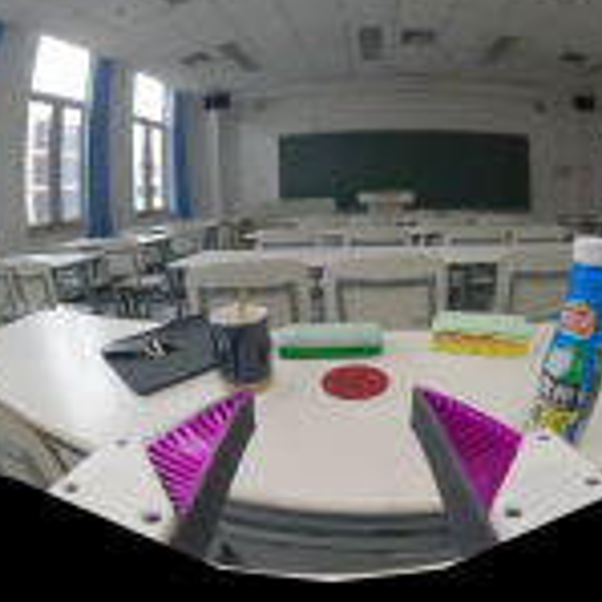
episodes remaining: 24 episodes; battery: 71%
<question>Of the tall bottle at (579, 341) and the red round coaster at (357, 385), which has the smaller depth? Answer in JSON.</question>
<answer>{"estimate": "tall bottle"}</answer>
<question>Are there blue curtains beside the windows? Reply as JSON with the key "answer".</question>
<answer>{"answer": "yes"}</answer>
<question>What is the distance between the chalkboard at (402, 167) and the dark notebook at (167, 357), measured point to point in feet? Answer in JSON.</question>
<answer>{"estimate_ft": 19.1}</answer>
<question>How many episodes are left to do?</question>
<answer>24 episodes</answer>
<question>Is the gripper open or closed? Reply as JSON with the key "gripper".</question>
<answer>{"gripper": "open"}</answer>
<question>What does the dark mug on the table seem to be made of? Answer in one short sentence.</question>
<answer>It seems to be made of ceramic.</answer>
